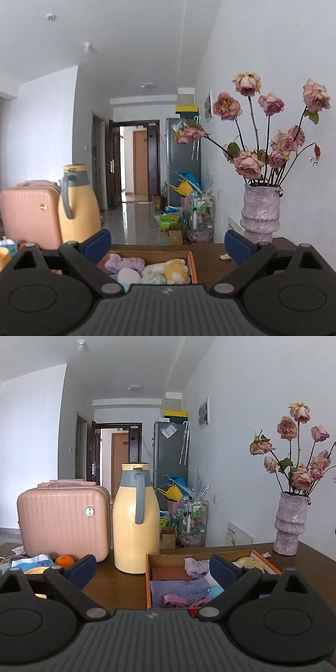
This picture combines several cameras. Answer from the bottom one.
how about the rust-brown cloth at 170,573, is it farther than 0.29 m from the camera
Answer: Yes.
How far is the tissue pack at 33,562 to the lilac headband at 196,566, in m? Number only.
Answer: 0.428
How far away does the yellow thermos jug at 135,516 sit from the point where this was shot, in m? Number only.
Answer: 0.476
